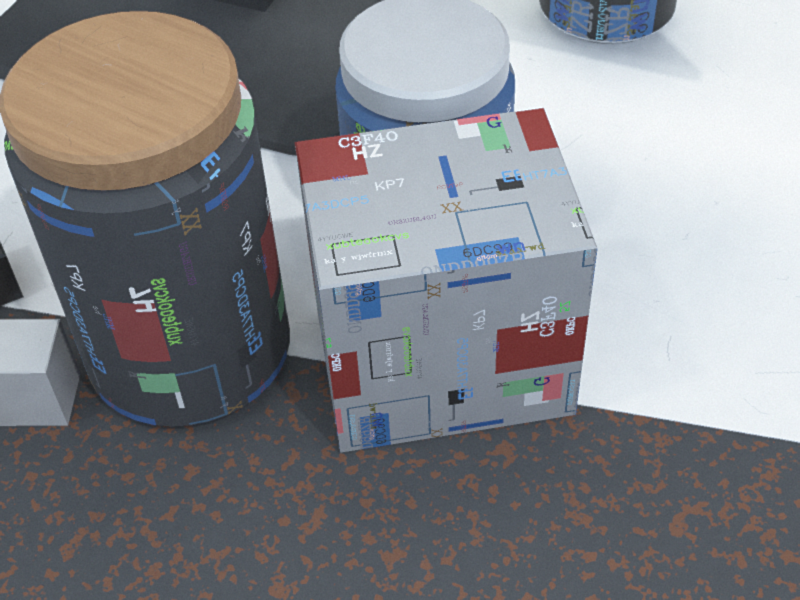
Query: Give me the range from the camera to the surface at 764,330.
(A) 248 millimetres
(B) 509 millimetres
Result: (B) 509 millimetres
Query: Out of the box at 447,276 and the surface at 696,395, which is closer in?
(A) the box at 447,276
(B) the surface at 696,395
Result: (A) the box at 447,276
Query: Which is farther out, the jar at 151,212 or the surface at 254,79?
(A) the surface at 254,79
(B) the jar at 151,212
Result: (A) the surface at 254,79
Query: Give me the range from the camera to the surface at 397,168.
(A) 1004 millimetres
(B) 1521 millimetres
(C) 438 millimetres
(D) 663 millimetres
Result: (C) 438 millimetres
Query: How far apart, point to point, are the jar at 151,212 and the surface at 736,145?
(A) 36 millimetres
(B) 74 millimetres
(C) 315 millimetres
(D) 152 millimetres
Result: (C) 315 millimetres
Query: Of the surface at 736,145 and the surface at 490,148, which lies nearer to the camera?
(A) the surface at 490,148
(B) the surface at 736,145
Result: (A) the surface at 490,148
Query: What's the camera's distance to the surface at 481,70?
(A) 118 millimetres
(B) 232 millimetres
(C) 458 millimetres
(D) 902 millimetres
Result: (C) 458 millimetres
